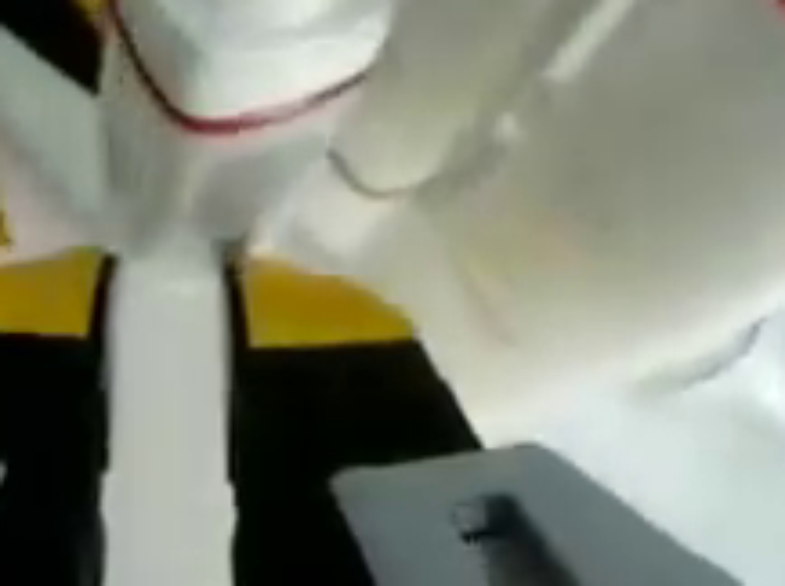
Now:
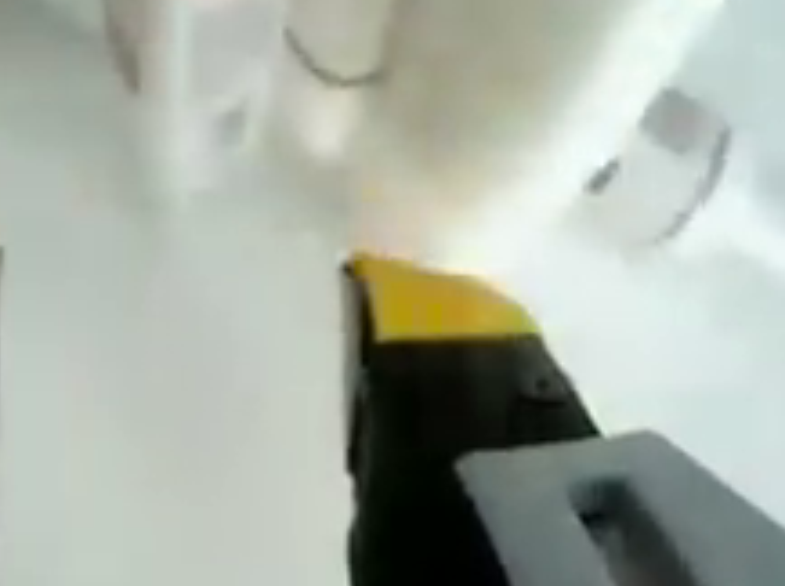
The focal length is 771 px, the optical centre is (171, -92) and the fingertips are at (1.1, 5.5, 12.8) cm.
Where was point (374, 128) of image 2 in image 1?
[418, 240]
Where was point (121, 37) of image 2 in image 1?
[123, 174]
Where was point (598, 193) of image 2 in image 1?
[667, 372]
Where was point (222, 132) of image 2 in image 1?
[233, 252]
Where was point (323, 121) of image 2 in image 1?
[349, 224]
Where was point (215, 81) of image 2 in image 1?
[232, 218]
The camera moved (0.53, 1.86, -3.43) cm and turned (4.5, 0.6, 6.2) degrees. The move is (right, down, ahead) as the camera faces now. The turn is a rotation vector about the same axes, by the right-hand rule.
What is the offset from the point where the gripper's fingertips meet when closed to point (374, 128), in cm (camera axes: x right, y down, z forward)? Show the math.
Match in image 1: (418, 240)
Lens distortion: too large to triangulate
Estimated depth ~ 15.0 cm
Right of the camera ~ 4.2 cm
Down from the camera ~ 4.5 cm
From the fingertips = (right, down, depth) - fingertips = (4.2, 4.5, 15.0) - (1.1, 5.5, 12.8) = (3.1, -1.0, 2.2) cm
Would closing now pinch that exact spot? no
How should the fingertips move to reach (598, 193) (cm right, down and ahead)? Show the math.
Match in image 1: (667, 372)
Lens distortion: too large to triangulate
Estimated depth ~ 15.5 cm
Right of the camera ~ 10.2 cm
Down from the camera ~ 6.8 cm
From the fingertips = (right, down, depth) - fingertips = (10.2, 6.8, 15.5) - (1.1, 5.5, 12.8) = (9.1, 1.3, 2.7) cm
Would closing now pinch that exact spot? no
